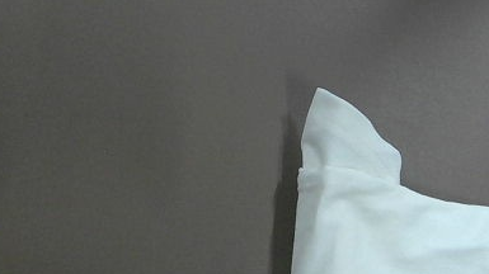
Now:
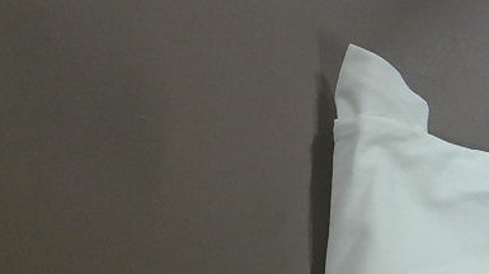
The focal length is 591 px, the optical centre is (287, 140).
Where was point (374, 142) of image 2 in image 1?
[339, 196]
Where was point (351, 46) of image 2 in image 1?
[319, 90]
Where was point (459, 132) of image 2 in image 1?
[434, 181]
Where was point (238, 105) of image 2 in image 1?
[196, 151]
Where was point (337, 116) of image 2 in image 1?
[302, 163]
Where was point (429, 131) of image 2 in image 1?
[402, 182]
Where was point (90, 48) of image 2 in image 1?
[38, 88]
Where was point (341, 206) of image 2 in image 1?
[302, 263]
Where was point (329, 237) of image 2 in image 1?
out of view
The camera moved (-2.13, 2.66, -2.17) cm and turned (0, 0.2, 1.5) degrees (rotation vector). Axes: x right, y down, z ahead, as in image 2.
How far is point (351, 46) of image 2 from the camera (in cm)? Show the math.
Same point in image 1: (319, 90)
Lens distortion: small
Corrected for the turn = (319, 90) rotated by (0, -0.2, -1.5) degrees = (316, 89)
Parallax in y = 89 - 46 = 43 px
Pixels from centre = 89 - 140 = -51 px
Depth = (focal length * move down - pixels from centre * move ahead) / parallax = (591 * 2.66 - (-51) * (-2.17)) / 43 = (1572.06 - 110.67) / 43 = 1461.39 / 43 = 34.0 cm
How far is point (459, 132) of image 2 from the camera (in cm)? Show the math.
Same point in image 1: (434, 181)
Lens distortion: small
Corrected for the turn = (434, 181) rotated by (0, -0.2, -1.5) degrees = (433, 177)
Parallax in y = 177 - 132 = 45 px
Pixels from centre = 177 - 140 = 37 px
Depth = (focal length * move down - pixels from centre * move ahead) / parallax = (591 * 2.66 - 37 * (-2.17)) / 45 = (1572.06 - (-80.29)) / 45 = 1652.35 / 45 = 36.7 cm
